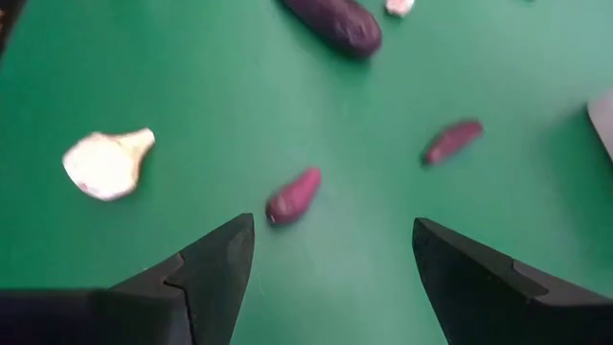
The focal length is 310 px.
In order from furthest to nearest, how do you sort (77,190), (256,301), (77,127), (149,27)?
(149,27) > (77,127) > (77,190) > (256,301)

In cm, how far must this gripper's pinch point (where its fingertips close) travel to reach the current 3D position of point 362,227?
14.1

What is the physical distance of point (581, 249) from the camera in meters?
0.251

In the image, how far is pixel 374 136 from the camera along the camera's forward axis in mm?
278

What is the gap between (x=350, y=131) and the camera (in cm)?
27.8

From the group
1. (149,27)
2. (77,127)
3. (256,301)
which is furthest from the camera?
(149,27)

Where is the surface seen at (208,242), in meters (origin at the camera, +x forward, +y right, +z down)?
(0.080, -0.026, 0.018)

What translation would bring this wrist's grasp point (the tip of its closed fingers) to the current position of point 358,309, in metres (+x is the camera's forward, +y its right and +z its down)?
(0.111, 0.026, 0.078)

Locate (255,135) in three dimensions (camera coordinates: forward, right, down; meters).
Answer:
(0.268, -0.046, -0.033)

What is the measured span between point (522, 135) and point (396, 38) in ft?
0.517

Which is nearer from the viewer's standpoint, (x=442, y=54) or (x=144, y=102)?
(x=144, y=102)

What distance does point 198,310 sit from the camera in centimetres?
6.3

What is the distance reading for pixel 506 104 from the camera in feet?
1.001

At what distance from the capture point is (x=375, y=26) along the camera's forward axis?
0.286m

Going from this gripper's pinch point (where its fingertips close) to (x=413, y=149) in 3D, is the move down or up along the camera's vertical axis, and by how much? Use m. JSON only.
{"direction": "up", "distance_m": 0.041}

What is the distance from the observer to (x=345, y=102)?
0.290m

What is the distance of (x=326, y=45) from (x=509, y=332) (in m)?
0.302

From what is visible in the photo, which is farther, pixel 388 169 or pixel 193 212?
pixel 388 169

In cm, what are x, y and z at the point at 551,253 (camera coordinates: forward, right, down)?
(24.8, 19.6, 6.4)

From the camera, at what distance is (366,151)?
10.68 inches

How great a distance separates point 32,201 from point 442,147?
0.326m

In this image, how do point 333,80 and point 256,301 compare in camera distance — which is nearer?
point 256,301

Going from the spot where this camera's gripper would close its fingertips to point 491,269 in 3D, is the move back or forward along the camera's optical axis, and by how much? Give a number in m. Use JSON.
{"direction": "back", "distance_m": 0.040}

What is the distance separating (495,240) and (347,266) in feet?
0.408

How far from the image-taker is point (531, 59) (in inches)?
13.09

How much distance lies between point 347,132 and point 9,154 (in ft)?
0.901

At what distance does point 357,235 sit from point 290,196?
6.2 cm
